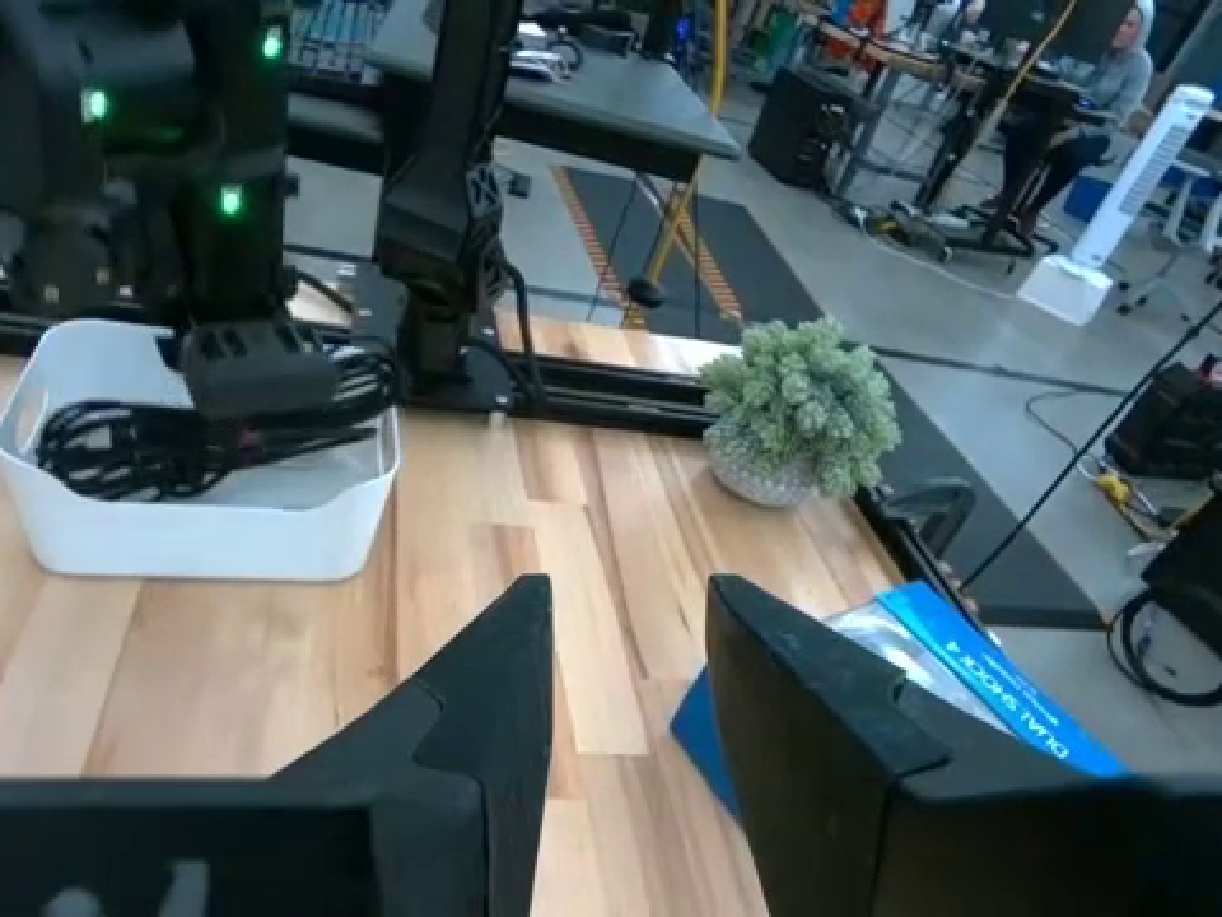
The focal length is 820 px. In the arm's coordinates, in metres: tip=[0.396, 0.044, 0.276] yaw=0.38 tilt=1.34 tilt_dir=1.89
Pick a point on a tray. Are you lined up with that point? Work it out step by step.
Tray: at (189, 520)
Where the gripper would land if it went straight down: below the picture
Error right in the picture ~ -0.154 m
Error up in the picture ~ 0.257 m
Picture right, in the arm's axes = (cos(yaw), sin(yaw)) = (cos(0.38), sin(0.38)) = (0.929, 0.371)
Picture up, in the arm's axes = (-sin(yaw), cos(yaw)) = (-0.371, 0.929)
Move = error right * picture right + error up * picture up = -0.154 * (0.929, 0.371) + 0.257 * (-0.371, 0.929) = (-0.238, 0.182) m
New position = tip + move = (0.396, 0.044) + (-0.238, 0.182) = (0.158, 0.226) m
Length of the move = sqrt((-0.238)**2 + 0.182**2) = 0.300 m
Lined up (within 0.02 m)? 0.300 >= 0.02, so no
